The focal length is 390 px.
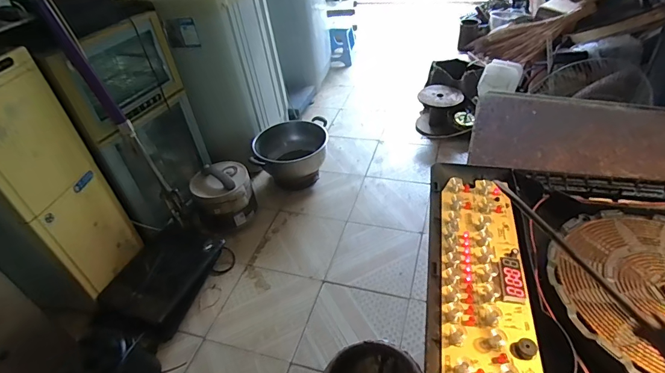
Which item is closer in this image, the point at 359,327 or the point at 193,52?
the point at 359,327

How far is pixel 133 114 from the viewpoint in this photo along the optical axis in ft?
4.331

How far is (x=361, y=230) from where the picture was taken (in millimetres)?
1564

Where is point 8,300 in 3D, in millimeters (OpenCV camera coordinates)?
(-812, 286, 967)

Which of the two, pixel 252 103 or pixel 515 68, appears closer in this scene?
pixel 252 103

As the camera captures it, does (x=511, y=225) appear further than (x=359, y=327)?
No

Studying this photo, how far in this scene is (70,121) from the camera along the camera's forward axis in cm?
116.8

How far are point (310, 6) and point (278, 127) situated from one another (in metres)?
1.000

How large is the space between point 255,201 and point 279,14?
1161mm

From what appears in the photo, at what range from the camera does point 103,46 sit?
1238 mm

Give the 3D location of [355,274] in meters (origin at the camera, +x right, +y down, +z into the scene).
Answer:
(0.081, 0.316, 1.392)

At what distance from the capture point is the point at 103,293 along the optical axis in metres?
1.274

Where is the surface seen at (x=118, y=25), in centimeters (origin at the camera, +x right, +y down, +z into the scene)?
(-70.1, -52.8, 126.5)

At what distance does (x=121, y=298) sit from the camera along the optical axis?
1.217 meters

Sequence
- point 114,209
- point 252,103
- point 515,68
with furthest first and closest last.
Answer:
point 515,68, point 252,103, point 114,209

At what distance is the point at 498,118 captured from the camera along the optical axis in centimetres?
57.1

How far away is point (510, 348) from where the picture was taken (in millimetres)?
290

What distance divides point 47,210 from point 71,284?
25.9 centimetres

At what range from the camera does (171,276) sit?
1.314m

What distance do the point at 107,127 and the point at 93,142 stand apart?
0.067 m

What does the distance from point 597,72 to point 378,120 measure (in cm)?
108.3

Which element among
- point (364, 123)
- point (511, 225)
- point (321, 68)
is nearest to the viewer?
point (511, 225)

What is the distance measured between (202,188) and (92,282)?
0.481 m
